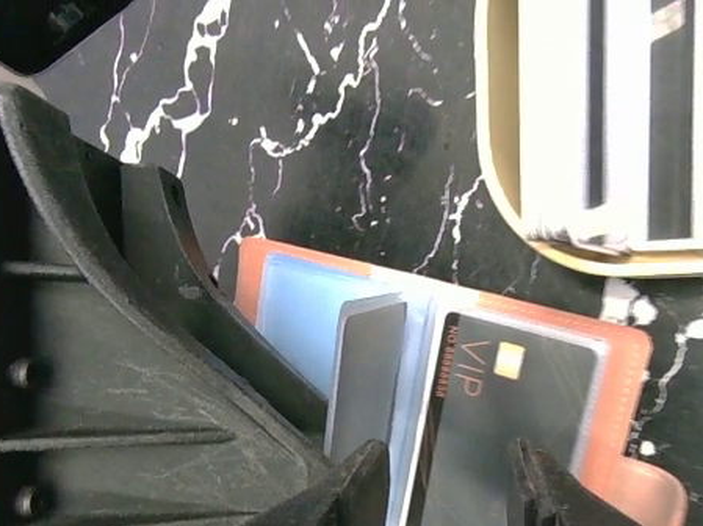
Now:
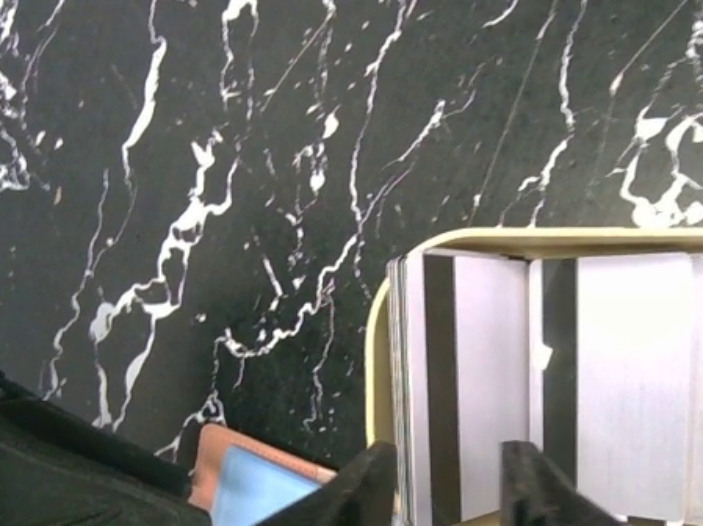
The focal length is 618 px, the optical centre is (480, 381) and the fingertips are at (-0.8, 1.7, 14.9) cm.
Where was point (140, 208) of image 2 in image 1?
[161, 12]
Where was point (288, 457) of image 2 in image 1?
[338, 260]
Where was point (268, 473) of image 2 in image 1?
[315, 275]
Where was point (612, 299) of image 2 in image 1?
out of view
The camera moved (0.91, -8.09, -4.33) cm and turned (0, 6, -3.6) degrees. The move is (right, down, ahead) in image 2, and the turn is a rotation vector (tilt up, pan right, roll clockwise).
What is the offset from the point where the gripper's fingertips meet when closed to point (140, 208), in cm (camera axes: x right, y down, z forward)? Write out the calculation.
In image 1: (161, 12)
Lens distortion: small
Corrected for the turn = (161, 12) rotated by (0, -6, 3.6) degrees = (100, -33)
Shift in y = -33 − 208 = -241 px
Pixels from centre = -33 − 381 = -414 px
Depth = (focal length × move down − pixels from centre × move ahead) / shift = (618 × (-8.09) − (-414) × (-4.33)) / (-241) = (-4999.62 − 1792.62) / (-241) = -6792.24 / (-241) = 28.2 cm
Right of the camera ≈ -15.7 cm
Down from the camera ≈ -8.0 cm
From the fingertips = (right, down, depth) − fingertips = (-15.7, -8.0, 28.2) − (-0.8, 1.7, 14.9) = (-14.9, -9.7, 13.3) cm
Between the fingers? no
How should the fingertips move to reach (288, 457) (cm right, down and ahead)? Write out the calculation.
In image 1: (338, 260)
Lens distortion: small
Corrected for the turn = (338, 260) rotated by (0, -6, 3.6) degrees = (276, 245)
Shift in y = 245 − 457 = -212 px
Pixels from centre = 245 − 381 = -136 px
Depth = (focal length × move down − pixels from centre × move ahead) / shift = (618 × (-8.09) − (-136) × (-4.33)) / (-212) = (-4999.62 − 588.88) / (-212) = -5588.5 / (-212) = 26.4 cm
Right of the camera = (x − centre x) × depth / focal length = (288 − 480) × 26.4 / 618 = -8.2 cm
Down from the camera = (y − centre y) × depth / focal length = (457 − 381) × 26.4 / 618 = 3.2 cm
From the fingertips = (right, down, depth) − fingertips = (-8.2, 3.2, 26.4) − (-0.8, 1.7, 14.9) = (-7.4, 1.5, 11.5) cm
Between the fingers? no
